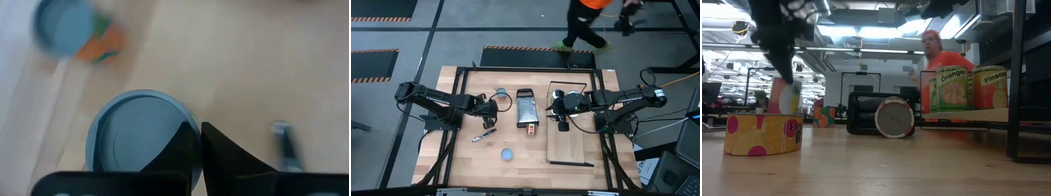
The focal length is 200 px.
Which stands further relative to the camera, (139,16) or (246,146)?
(139,16)

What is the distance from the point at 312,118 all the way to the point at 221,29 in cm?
12.3

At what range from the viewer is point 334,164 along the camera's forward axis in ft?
0.609

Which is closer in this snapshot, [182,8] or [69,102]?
[182,8]

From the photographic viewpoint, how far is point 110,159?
0.115m

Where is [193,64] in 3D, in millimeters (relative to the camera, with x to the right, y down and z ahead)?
(20, -35, 210)

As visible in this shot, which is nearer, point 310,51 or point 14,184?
point 310,51

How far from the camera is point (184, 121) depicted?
0.349ft

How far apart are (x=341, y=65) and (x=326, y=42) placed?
0.084 ft

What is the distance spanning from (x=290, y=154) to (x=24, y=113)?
0.987 ft

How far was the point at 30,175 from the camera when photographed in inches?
9.66

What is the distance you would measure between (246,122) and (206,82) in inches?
2.25

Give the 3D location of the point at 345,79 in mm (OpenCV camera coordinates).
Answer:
(159, -18, 184)

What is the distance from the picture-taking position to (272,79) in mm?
196

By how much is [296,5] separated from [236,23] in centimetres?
5.9

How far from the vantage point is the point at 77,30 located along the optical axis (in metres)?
0.174

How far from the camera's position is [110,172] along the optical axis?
3.6 centimetres

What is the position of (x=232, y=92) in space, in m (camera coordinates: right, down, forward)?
(0.059, -0.006, 0.203)

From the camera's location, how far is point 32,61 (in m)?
0.247

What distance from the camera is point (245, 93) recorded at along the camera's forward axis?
0.201m

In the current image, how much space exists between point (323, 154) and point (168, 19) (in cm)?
20.4
